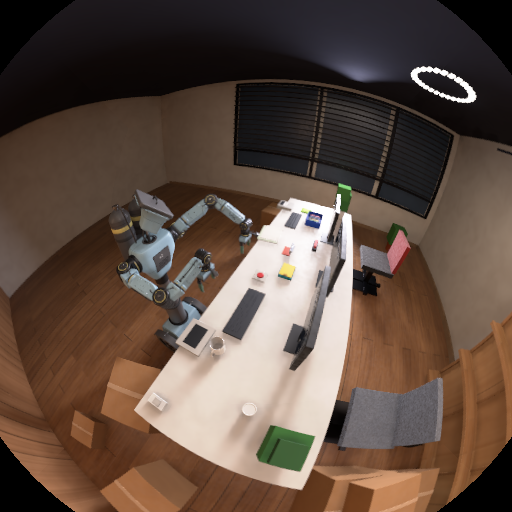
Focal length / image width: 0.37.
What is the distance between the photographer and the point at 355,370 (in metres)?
1.57

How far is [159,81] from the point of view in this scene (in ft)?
7.45

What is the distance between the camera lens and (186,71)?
2015 millimetres

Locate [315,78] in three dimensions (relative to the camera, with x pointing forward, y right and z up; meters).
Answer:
(2.257, 1.095, 3.266)

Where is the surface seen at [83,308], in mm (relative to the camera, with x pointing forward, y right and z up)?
(1818, -2455, -747)

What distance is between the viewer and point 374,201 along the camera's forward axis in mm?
3496

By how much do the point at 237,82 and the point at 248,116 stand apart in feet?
3.11

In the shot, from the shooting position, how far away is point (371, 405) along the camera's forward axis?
0.90m

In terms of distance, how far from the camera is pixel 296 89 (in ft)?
8.96

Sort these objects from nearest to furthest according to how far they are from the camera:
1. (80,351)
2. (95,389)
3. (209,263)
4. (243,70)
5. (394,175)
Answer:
(209,263) < (95,389) < (80,351) < (243,70) < (394,175)

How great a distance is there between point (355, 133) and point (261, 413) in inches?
171.46

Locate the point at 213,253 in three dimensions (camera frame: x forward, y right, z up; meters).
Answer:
(2.914, -0.667, 0.039)

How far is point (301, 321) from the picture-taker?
125.5 cm

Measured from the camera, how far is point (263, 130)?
11.548 feet

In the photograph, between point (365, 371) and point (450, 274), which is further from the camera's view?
point (450, 274)

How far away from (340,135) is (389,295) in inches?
123.29

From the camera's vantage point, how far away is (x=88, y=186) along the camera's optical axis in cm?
304.9

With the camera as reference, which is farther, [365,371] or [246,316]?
[365,371]

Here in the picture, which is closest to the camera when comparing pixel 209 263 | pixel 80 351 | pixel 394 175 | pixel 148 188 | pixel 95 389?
pixel 209 263

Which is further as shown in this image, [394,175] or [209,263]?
[394,175]

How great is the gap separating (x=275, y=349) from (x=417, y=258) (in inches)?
163.60

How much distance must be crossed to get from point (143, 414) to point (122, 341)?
1.32 m

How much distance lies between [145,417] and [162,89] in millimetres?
5778
